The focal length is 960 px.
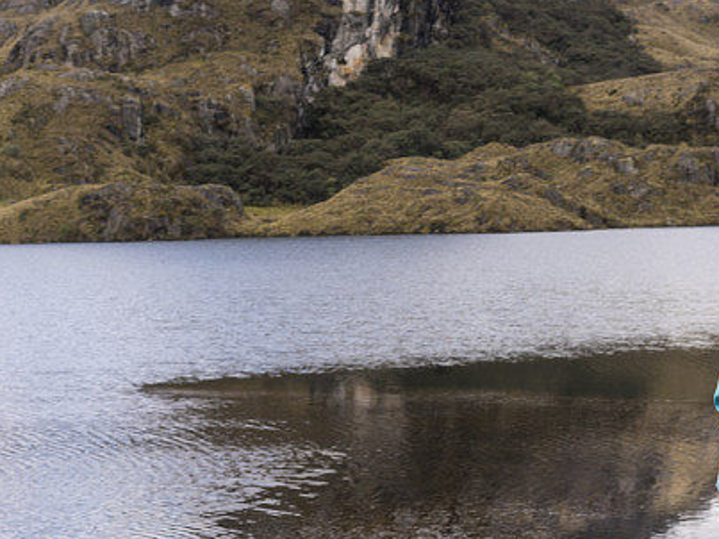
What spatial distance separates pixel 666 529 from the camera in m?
11.0

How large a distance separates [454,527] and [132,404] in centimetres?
1188

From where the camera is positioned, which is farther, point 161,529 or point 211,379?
point 211,379

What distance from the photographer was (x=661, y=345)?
26285 millimetres

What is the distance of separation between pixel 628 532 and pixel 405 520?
272 centimetres

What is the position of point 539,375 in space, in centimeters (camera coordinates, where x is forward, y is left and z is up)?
(2231, -422, -248)

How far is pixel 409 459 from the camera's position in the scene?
15224 mm

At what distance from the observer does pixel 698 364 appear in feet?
74.8

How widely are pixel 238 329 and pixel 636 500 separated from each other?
24643mm

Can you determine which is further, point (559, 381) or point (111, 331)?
point (111, 331)

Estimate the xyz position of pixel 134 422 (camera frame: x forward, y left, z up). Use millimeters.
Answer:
(19688, 4457, -3030)

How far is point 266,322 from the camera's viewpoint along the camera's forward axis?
37310 millimetres

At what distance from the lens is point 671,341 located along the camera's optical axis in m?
26.9

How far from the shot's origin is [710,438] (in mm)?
15600

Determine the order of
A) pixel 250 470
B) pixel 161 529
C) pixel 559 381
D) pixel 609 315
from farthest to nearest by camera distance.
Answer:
pixel 609 315, pixel 559 381, pixel 250 470, pixel 161 529

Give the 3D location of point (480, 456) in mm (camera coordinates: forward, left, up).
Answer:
(15182, -1923, -2934)

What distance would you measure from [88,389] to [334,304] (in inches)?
779

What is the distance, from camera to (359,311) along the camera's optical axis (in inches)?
1556

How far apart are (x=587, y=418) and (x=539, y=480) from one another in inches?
175

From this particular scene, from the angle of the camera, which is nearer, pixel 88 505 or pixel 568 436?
pixel 88 505

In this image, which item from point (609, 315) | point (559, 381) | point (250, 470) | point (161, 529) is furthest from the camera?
point (609, 315)

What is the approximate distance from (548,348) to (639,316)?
828 cm

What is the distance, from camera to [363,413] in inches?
754
